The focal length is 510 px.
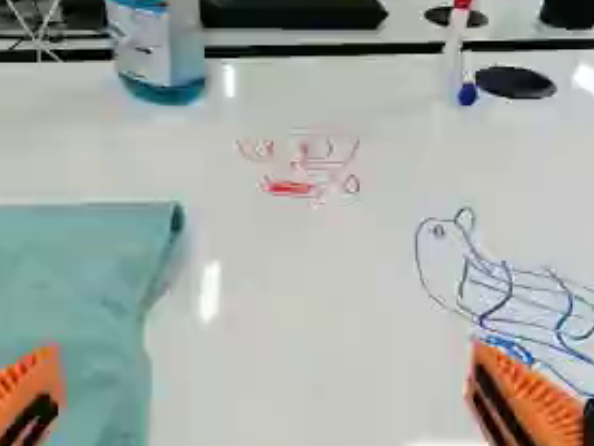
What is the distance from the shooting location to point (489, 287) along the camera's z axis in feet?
1.14

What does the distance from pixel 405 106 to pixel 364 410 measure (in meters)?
0.37

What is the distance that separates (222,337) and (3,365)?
0.12 m

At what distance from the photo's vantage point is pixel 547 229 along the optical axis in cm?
40.1

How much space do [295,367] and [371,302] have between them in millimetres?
71

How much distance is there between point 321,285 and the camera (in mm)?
341

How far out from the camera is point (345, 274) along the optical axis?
0.35 metres

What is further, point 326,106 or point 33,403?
point 326,106

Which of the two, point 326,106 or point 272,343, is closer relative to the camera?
point 272,343

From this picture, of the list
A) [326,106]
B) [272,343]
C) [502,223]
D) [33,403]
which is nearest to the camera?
[33,403]

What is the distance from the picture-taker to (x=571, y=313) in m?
0.33

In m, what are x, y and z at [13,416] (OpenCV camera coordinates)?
(-0.082, 0.056, 0.141)

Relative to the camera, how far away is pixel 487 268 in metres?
0.36

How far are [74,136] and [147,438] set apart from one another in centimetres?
33.4

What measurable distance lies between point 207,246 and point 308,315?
0.10 meters

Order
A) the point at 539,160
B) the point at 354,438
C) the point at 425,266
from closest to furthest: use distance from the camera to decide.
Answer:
the point at 354,438 → the point at 425,266 → the point at 539,160

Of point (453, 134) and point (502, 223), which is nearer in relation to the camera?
point (502, 223)

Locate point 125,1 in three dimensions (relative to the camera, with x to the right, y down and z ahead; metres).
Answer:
(-0.165, -0.213, 0.492)

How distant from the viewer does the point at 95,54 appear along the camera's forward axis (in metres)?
0.66

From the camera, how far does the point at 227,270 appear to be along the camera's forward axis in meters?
0.35

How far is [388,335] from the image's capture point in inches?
12.25

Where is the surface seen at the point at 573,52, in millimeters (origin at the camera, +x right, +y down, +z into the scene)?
(354, -218, 700)

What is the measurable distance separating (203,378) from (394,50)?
1.821 ft
